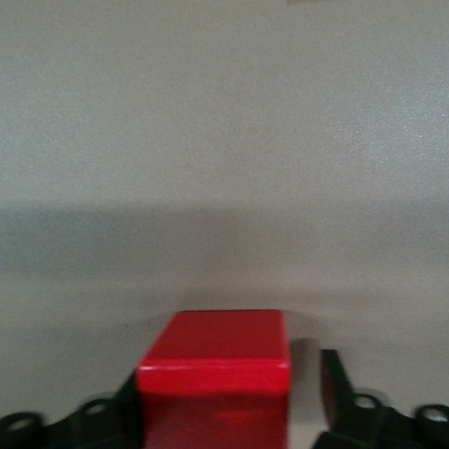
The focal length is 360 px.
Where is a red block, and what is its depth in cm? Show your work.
Pixel: (214, 373)
Opposite edges: (137, 379), (290, 379)
Span in pixels = 290 - 137 = 153 px
Actual span ~ 4.9 cm
Depth = focal length * actual span / span in pixels = 360 * 4.9 / 153 = 11.5 cm
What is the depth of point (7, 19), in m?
0.144
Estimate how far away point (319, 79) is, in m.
0.148
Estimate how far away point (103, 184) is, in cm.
15.2
